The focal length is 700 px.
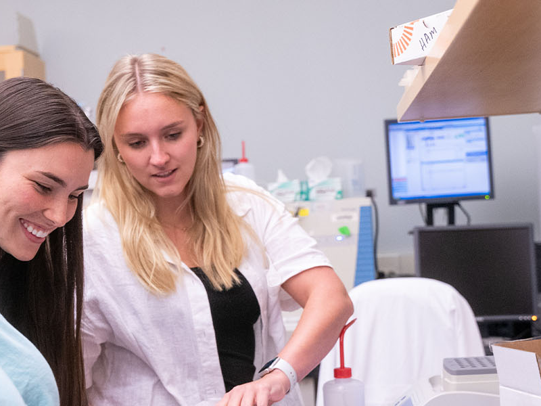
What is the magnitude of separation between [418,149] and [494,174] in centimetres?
58

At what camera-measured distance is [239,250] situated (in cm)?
140

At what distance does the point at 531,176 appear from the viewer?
3.58 m

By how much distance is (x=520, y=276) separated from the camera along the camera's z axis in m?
3.08

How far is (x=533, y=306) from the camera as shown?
306 centimetres

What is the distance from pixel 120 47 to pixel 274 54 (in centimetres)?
85

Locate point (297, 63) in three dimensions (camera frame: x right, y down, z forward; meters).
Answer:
(0.14, -0.74, 3.72)

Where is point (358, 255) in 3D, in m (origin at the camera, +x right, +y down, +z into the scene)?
(0.37, 0.22, 2.98)

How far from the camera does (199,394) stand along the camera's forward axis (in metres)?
1.30

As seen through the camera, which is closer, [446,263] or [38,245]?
[38,245]

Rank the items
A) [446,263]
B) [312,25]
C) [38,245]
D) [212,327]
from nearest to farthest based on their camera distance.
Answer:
1. [38,245]
2. [212,327]
3. [446,263]
4. [312,25]

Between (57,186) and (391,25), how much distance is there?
2.88 m

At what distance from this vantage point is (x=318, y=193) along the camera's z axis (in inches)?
125

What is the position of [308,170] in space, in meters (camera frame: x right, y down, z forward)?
(0.18, -0.16, 3.40)

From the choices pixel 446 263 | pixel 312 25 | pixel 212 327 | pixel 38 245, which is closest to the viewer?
pixel 38 245

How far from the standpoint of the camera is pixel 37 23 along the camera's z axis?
151 inches

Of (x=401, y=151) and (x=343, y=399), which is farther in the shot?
(x=401, y=151)

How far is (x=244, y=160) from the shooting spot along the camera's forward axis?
3.30 m

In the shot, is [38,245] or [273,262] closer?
[38,245]

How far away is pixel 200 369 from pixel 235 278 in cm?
18

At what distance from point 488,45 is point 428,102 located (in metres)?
0.41

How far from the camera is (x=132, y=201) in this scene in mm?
1401

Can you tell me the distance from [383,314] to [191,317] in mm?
806
